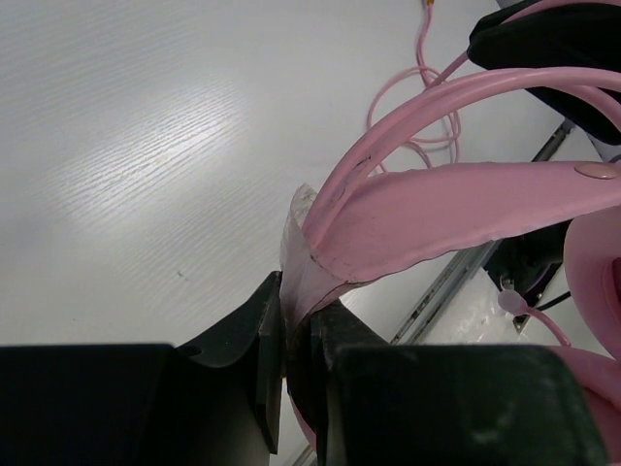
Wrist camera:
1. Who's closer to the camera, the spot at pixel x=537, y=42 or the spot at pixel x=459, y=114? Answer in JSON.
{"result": "spot at pixel x=537, y=42"}
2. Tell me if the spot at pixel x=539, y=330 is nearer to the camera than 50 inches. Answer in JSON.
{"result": true}
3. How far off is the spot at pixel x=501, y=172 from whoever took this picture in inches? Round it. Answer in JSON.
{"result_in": 5}
